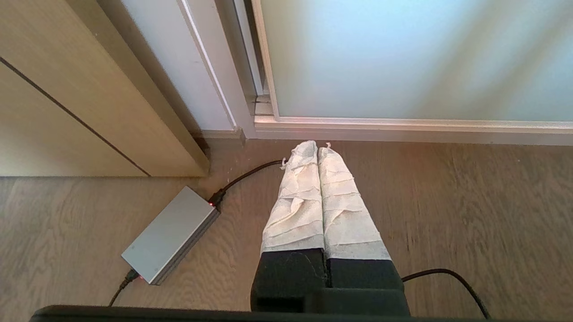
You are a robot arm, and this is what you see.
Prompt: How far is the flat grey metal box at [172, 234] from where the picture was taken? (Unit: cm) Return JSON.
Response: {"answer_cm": 67.0}

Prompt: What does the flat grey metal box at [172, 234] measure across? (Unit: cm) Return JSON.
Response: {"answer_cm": 11.3}

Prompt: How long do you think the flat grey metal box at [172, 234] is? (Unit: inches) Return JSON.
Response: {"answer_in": 8.4}

